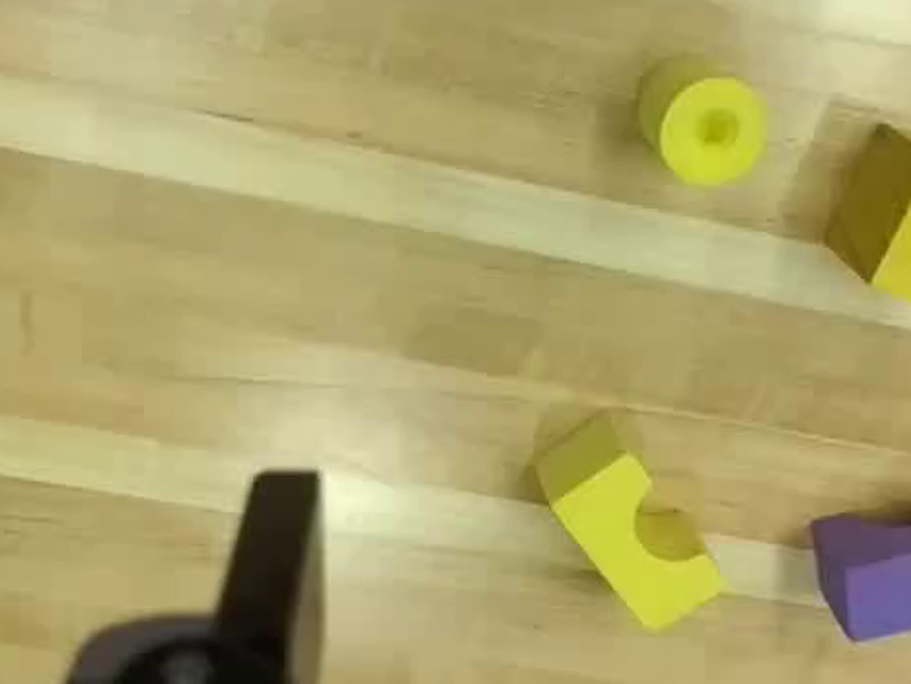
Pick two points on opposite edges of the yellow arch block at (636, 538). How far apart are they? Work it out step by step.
Actual size ≈ 8.5 cm
Endpoints: (565, 438), (689, 612)
Apparent size = √((689 − 565)² + (612 − 438)²) = 214 px
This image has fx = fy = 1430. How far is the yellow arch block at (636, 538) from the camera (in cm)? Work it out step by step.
Distance = focal length × actual size ÷ apparent size = 1430 × 8.5 ÷ 214 = 56.8 cm
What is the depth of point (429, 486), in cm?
57.6
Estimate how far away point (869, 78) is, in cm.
52.5
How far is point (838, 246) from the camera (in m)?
0.538
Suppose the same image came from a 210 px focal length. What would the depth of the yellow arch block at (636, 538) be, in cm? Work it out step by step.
Distance = focal length × actual size ÷ apparent size = 210 × 8.5 ÷ 214 = 8.3 cm
